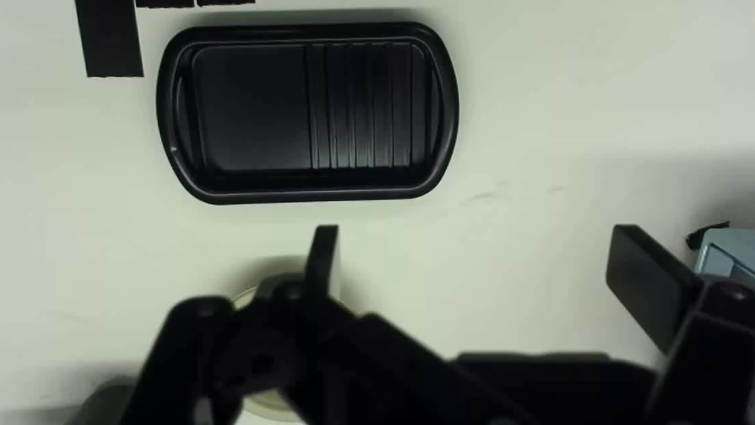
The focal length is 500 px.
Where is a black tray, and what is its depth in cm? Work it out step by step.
Pixel: (309, 110)
Opposite edges: (158, 117), (457, 110)
Apparent size = sqrt((457 - 158)^2 + (117 - 110)^2) = 299 px
Physical size ≈ 25.5 cm
Depth = focal length * physical size / apparent size = 500 * 25.5 / 299 = 42.6 cm
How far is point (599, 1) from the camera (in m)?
0.424
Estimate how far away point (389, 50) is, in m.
0.424
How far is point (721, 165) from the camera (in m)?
0.473
